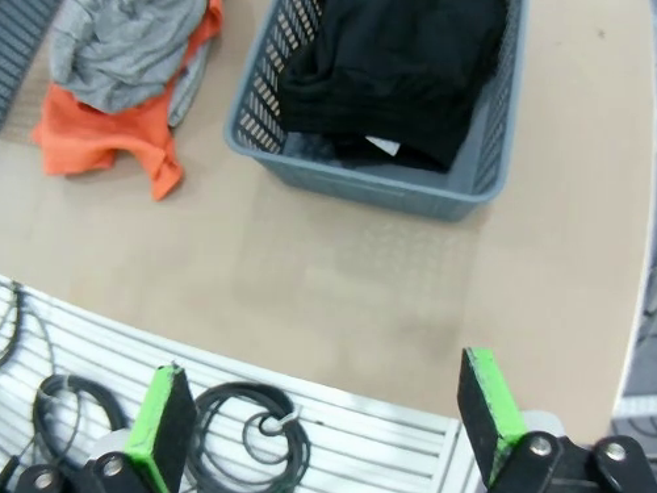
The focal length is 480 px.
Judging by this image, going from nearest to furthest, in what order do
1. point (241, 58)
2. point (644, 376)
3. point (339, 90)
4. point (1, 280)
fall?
1. point (339, 90)
2. point (241, 58)
3. point (1, 280)
4. point (644, 376)

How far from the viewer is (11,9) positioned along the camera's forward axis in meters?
0.510

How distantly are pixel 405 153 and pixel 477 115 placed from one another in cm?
8.8

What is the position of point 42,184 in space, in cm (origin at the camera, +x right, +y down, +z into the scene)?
(-37.4, -8.3, 54.8)

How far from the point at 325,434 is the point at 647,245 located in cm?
44.3

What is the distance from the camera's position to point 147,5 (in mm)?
454

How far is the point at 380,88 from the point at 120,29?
0.967 ft

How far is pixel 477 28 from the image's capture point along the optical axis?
401 mm

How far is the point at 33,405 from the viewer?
0.629 metres

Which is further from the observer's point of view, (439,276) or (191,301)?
(191,301)

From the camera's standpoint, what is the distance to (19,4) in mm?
520

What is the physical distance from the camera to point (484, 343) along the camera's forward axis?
43.6 centimetres

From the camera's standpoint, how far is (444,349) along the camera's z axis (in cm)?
44.1

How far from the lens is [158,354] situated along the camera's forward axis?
0.637 meters

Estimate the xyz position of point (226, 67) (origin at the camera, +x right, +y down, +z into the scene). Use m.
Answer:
(-0.119, -0.209, 0.525)

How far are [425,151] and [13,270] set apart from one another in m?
0.528

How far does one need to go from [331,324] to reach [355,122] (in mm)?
192

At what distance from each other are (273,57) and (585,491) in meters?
0.416

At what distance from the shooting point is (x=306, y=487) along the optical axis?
57.4 centimetres

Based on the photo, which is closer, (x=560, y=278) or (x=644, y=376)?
(x=560, y=278)

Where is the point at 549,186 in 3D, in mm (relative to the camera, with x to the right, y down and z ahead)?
(223, -62, 447)

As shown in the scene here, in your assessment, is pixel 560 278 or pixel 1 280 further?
pixel 1 280

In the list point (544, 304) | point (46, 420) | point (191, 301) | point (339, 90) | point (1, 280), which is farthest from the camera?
point (1, 280)
